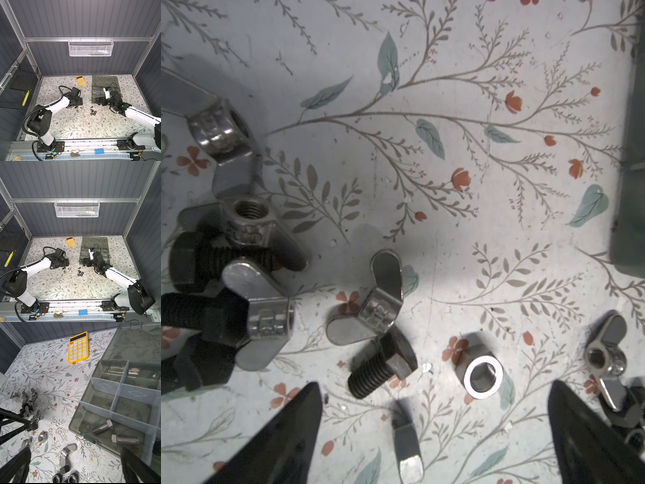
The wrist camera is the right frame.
Q: After a 0.07 m push forward along its pointing axis, is the end effector still shy of the black screw at x=382, y=368?
(A) No
(B) Yes
A: (A) No
Q: Work out how far left or right the black screw at x=382, y=368 is from the claw.
(A) right 0.025 m
(B) left 0.025 m
A: (B) left 0.025 m
